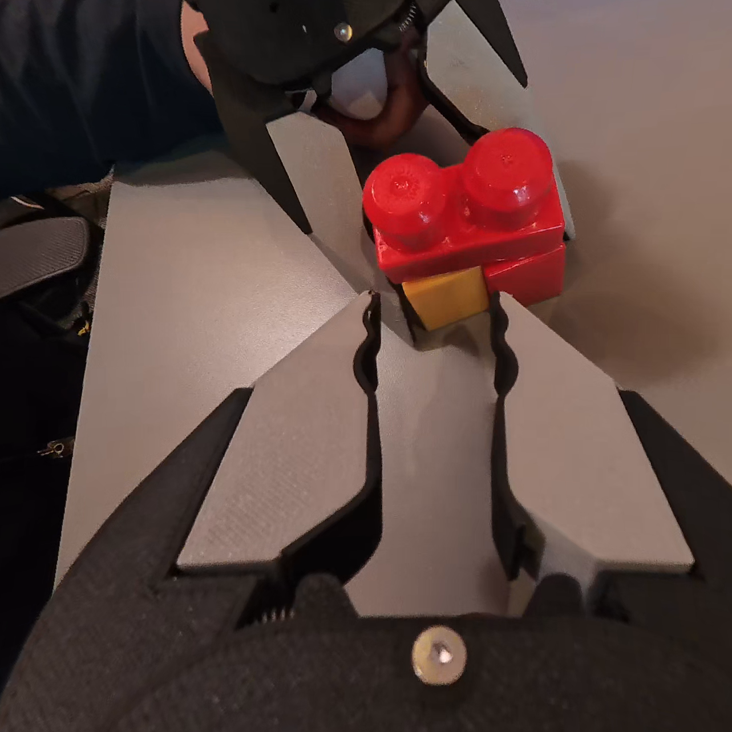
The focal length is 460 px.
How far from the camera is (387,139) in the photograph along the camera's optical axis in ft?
0.66

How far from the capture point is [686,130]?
0.19m

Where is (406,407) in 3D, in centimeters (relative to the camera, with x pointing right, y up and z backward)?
(1.9, -1.7, -20.2)

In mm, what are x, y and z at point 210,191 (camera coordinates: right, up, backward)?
(-89, 105, -286)

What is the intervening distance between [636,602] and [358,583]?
0.15 m

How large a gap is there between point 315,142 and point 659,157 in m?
0.16

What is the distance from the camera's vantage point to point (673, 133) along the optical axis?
194mm

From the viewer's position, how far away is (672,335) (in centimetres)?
16.9

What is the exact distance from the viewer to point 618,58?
0.22m

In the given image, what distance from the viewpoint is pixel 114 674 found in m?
0.06

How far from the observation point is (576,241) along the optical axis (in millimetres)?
196

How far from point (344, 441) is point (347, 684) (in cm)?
3.9

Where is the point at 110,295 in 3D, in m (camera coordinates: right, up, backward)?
(-0.140, 0.042, -0.284)

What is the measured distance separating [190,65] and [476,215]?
0.21 metres

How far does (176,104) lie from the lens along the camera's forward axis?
28.1cm

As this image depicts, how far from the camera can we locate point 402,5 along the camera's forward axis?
0.512 feet
